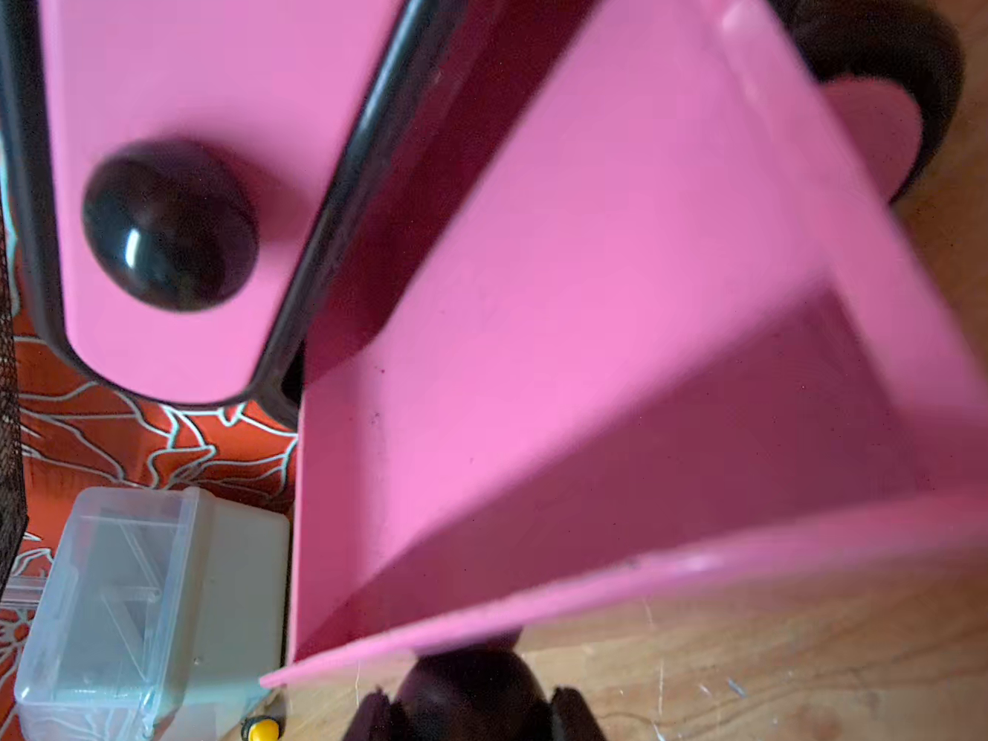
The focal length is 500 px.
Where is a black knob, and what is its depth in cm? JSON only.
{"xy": [166, 212], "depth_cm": 9.2}
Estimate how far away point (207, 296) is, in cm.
10.3
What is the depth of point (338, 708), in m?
0.375
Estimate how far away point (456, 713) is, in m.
0.083
